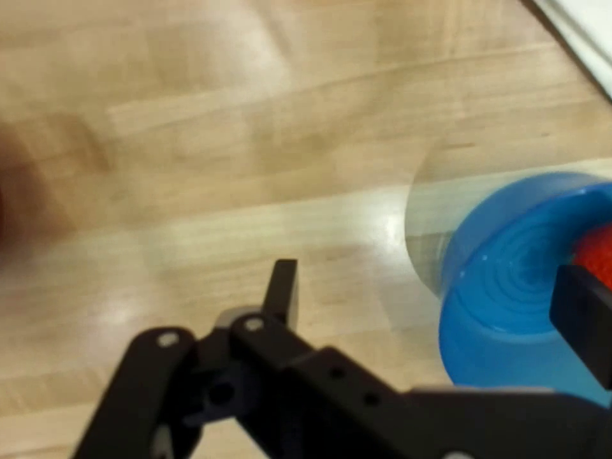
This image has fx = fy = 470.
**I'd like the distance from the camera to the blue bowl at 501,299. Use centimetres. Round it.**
23 centimeters

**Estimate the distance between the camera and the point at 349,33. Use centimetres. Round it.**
18 centimeters

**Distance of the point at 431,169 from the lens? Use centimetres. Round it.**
21 centimeters

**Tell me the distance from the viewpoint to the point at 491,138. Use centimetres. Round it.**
20 centimeters

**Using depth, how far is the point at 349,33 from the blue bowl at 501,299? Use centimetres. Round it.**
15 centimeters

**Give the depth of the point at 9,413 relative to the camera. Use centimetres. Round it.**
28 centimeters

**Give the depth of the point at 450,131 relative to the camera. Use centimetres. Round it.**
20 centimeters

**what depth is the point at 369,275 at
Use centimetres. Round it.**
23 centimeters

